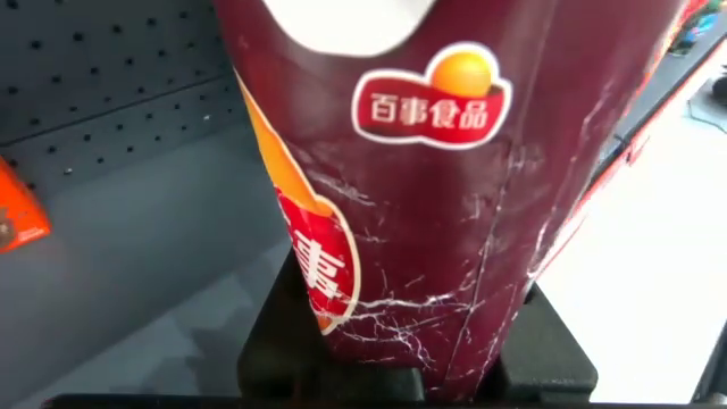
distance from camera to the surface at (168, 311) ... 9.8 in
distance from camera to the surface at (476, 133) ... 1.5 in
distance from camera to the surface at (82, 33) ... 9.8 in
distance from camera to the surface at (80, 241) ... 10.7 in
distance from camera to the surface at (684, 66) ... 22.6 in
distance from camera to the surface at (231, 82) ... 13.9 in
